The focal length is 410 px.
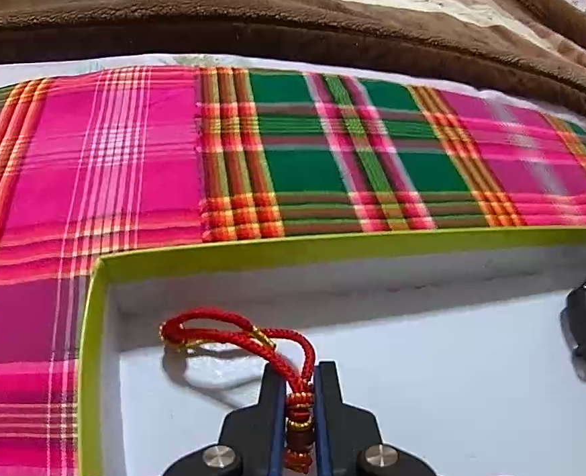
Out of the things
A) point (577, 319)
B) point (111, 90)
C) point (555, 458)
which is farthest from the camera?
point (111, 90)

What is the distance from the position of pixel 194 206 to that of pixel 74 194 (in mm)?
58

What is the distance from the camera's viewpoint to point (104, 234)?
0.522 ft

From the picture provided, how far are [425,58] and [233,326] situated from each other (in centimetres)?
37.2

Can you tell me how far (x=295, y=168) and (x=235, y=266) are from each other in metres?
0.086

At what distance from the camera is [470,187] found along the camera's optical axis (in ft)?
0.725

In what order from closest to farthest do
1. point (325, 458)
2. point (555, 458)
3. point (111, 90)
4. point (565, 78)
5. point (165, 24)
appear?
1. point (325, 458)
2. point (555, 458)
3. point (111, 90)
4. point (165, 24)
5. point (565, 78)

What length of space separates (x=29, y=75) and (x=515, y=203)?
0.398 meters

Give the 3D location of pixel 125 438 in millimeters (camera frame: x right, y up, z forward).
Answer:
(-53, -61, 110)

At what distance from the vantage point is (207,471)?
71mm

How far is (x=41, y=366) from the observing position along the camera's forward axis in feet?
0.392

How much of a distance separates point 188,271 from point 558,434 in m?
0.160

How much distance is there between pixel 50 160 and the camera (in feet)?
0.589

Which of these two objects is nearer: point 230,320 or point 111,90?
point 230,320

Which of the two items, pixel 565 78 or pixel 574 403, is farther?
pixel 565 78

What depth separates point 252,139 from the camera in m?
0.210

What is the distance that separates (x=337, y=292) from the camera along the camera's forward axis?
152 mm

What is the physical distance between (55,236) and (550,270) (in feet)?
0.763

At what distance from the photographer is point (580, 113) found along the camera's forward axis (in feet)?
1.486

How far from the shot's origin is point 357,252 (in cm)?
14.1

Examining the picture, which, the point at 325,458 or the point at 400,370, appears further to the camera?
the point at 400,370

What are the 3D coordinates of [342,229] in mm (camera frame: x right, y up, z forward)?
(22, 4, 183)

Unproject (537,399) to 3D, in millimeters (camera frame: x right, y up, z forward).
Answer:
(102, -65, 140)
